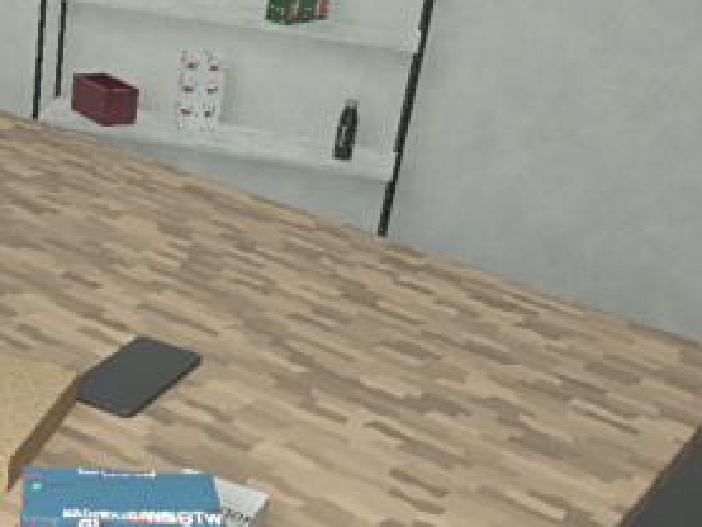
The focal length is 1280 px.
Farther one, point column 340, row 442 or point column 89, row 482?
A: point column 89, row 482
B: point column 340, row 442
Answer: B
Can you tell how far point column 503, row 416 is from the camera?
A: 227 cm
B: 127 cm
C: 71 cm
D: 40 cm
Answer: B
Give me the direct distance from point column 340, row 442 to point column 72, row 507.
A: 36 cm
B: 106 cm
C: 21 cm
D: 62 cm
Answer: A
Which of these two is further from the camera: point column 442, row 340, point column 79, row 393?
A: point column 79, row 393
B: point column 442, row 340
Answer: B
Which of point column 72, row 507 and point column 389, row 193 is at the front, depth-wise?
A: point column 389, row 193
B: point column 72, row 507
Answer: B
